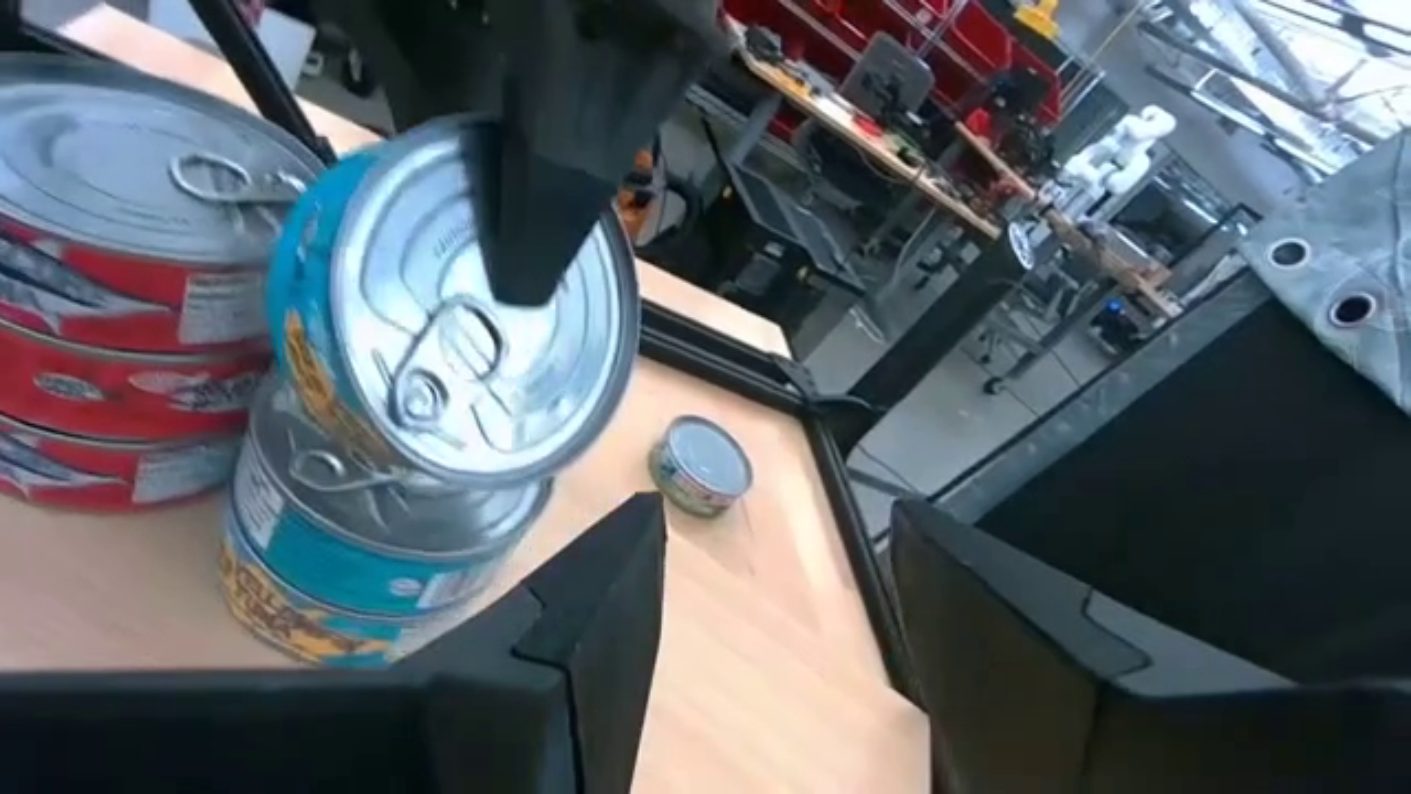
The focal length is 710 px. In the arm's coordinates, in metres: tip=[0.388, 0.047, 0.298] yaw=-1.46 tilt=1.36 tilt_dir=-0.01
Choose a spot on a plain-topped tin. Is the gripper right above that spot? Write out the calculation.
Plain-topped tin: at (464, 384)
Spot straight below the gripper: below the image
Error right in the image: about -0.051 m
Error up in the image: about 0.053 m
Image right, in the arm's axes = (cos(yaw), sin(yaw)) = (cos(-1.46), sin(-1.46)) = (0.111, -0.994)
Image up, in the arm's axes = (-sin(yaw), cos(yaw)) = (0.994, 0.111)
Move = error right * image right + error up * image up = -0.051 * (0.111, -0.994) + 0.053 * (0.994, 0.111) = (0.047, 0.057) m
Target = tip + move = (0.388, 0.047) + (0.047, 0.057) = (0.435, 0.104) m
Length of the move = sqrt(0.047^2 + 0.057^2) = 0.074 m
Lined up (within 0.02 m)? 0.074 >= 0.02, so no
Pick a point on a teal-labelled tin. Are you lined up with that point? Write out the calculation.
Teal-labelled tin: at (384, 541)
Spot straight below the gripper: below the image
Error right in the image: about -0.053 m
Error up in the image: about 0.045 m
Image right, in the arm's axes = (cos(yaw), sin(yaw)) = (cos(-1.46), sin(-1.46)) = (0.111, -0.994)
Image up, in the arm's axes = (-sin(yaw), cos(yaw)) = (0.994, 0.111)
Move = error right * image right + error up * image up = -0.053 * (0.111, -0.994) + 0.045 * (0.994, 0.111) = (0.039, 0.058) m
Target = tip + move = (0.388, 0.047) + (0.039, 0.058) = (0.427, 0.105) m
Length of the move = sqrt(0.039^2 + 0.058^2) = 0.070 m
Lined up (within 0.02 m)? 0.070 >= 0.02, so no
